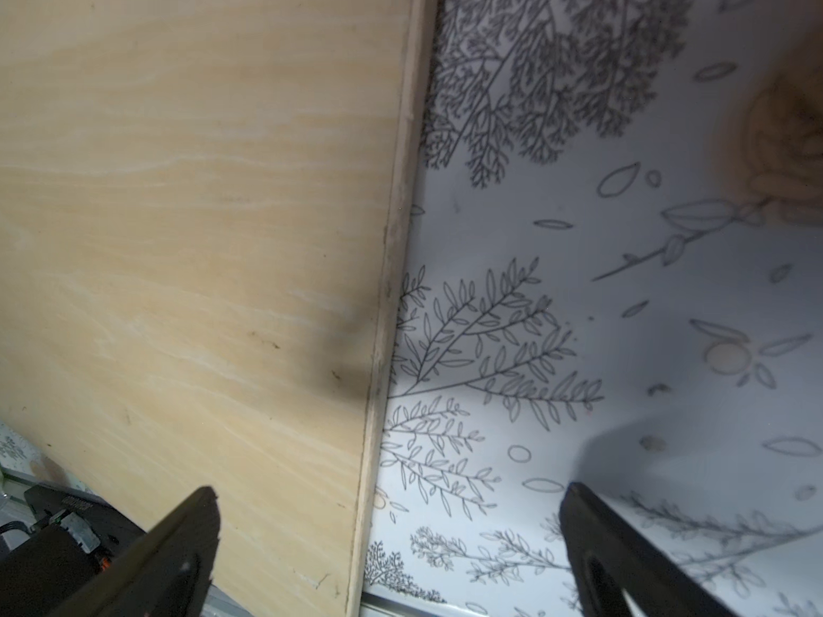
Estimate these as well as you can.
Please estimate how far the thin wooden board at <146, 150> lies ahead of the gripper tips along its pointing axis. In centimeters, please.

Approximately 7.5 cm

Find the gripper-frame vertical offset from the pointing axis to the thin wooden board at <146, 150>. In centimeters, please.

7.6 cm up

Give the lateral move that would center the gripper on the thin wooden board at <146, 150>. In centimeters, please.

8.9 cm left

